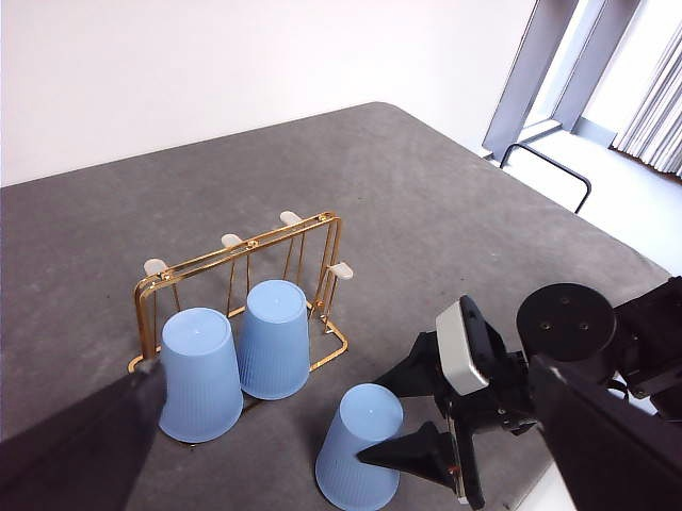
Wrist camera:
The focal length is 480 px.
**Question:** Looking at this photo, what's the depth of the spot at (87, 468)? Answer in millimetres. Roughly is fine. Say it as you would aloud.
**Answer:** ninety-one millimetres

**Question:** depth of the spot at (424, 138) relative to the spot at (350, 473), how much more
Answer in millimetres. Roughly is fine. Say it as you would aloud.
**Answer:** seven hundred four millimetres

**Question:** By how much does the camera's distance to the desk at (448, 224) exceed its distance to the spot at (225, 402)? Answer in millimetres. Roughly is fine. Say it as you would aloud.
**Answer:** four hundred thirty-six millimetres

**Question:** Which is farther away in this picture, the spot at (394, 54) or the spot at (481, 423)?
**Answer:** the spot at (394, 54)

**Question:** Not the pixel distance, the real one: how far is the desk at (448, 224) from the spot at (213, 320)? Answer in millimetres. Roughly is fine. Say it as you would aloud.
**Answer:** five hundred fifty-six millimetres

